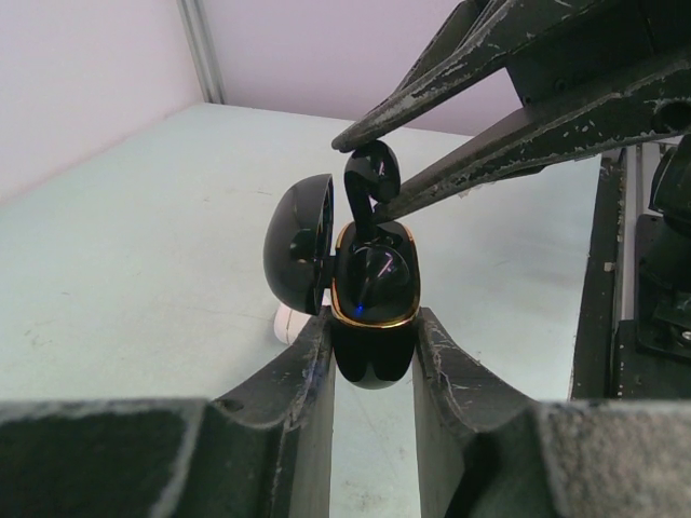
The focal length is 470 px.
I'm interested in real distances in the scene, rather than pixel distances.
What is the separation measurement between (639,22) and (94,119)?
2.526ft

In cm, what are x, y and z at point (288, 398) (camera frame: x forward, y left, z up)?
(7.9, 0.9, -2.4)

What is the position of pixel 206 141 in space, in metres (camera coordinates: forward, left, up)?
(0.739, 0.213, 0.181)

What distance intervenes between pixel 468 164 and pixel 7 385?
0.426 m

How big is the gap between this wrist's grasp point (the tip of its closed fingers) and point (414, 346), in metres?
0.032

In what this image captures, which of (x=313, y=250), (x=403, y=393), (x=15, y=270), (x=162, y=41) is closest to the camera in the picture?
(x=313, y=250)

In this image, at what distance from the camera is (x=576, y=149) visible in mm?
113

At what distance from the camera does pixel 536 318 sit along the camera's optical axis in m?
0.389

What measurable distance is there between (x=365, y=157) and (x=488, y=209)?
43.1cm

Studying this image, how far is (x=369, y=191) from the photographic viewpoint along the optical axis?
128 mm

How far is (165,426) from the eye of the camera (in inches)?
1.37

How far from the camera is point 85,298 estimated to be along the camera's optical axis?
470 millimetres

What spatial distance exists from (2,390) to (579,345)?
466mm

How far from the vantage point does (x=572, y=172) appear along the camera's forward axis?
1.894ft

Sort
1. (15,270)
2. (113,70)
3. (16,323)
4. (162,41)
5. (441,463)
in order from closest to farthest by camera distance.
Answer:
(441,463) → (16,323) → (15,270) → (113,70) → (162,41)

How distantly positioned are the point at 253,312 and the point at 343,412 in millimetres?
139

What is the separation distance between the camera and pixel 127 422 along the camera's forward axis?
35mm

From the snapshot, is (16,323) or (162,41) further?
(162,41)

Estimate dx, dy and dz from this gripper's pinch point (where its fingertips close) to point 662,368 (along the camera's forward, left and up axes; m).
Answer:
(0.181, -0.229, -0.065)

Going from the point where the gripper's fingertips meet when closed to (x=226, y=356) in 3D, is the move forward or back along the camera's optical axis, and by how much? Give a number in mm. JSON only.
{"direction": "forward", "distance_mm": 244}

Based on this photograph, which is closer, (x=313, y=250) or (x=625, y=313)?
(x=313, y=250)

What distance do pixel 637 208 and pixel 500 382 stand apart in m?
0.519

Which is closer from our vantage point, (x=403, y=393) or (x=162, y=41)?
(x=403, y=393)

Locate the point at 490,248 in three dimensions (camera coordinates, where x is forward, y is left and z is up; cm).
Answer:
(46.9, -15.1, 1.1)

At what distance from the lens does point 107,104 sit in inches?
28.92

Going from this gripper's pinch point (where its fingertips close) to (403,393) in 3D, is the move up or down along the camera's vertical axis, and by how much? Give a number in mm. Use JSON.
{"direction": "down", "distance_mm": 83}

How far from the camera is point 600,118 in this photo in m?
0.109
